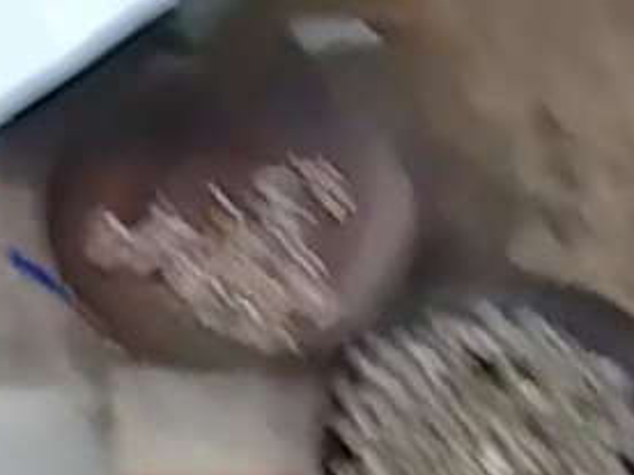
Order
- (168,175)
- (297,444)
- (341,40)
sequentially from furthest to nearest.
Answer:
(341,40), (168,175), (297,444)

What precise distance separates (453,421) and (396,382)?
20mm

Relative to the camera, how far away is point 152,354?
0.452 meters

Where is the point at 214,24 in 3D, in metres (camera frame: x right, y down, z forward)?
(-0.035, -0.073, 0.509)

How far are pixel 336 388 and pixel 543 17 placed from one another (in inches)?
7.42

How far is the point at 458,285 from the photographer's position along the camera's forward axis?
460 millimetres

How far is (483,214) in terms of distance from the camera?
473 mm

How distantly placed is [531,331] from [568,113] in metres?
0.103

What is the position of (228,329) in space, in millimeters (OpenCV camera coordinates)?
(-27, 28, 451)

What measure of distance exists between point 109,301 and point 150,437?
4.8 cm

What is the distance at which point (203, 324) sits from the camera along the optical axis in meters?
0.453

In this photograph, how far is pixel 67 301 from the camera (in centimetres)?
46.0

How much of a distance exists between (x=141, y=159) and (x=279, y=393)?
0.092m

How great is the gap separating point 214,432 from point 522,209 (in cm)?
12.5

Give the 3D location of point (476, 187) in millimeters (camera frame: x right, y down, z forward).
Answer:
(50, -16, 478)

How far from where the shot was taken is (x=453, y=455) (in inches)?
17.13

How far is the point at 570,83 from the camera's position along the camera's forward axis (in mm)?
536

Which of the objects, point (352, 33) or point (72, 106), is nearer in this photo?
point (72, 106)

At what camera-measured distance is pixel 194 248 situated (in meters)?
0.468

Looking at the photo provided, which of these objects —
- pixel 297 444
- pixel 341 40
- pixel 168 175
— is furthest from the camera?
pixel 341 40

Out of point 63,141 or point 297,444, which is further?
point 63,141

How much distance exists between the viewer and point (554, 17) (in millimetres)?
555

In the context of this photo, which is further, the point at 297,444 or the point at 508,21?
the point at 508,21
